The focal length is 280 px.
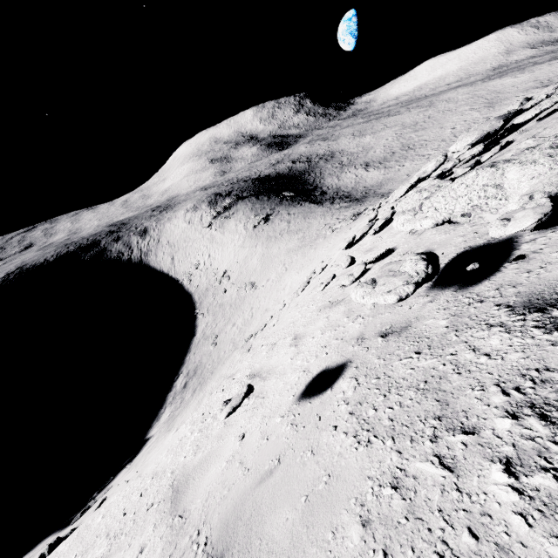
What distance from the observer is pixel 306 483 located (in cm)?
213

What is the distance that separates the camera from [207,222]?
2504 inches

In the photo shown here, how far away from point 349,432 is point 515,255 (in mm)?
2458

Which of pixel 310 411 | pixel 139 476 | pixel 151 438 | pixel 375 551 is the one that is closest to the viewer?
pixel 375 551

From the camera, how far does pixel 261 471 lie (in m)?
2.64

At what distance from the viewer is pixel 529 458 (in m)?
1.32

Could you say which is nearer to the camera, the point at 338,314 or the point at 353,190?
the point at 338,314

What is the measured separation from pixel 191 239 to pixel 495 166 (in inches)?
2555

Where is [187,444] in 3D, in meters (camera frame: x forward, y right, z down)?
(4.68, -1.54, 2.77)

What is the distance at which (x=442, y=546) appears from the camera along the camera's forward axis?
49.6 inches

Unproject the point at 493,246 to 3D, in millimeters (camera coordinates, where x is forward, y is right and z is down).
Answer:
(3354, 2573, -393)

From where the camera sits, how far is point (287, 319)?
802 cm

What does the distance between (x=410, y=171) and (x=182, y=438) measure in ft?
200

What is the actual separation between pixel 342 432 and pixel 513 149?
387 centimetres

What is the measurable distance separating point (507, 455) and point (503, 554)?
432 mm

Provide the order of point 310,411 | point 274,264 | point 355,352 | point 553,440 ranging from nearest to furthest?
point 553,440, point 310,411, point 355,352, point 274,264

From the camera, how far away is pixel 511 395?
1.64 meters

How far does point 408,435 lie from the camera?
1886 mm

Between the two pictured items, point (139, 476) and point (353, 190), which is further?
point (353, 190)

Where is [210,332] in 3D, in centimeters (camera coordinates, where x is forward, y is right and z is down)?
(4097, -1005, 787)

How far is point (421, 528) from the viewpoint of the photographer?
4.50ft

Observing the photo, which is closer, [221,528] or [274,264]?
[221,528]

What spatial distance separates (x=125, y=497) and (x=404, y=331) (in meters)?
4.97
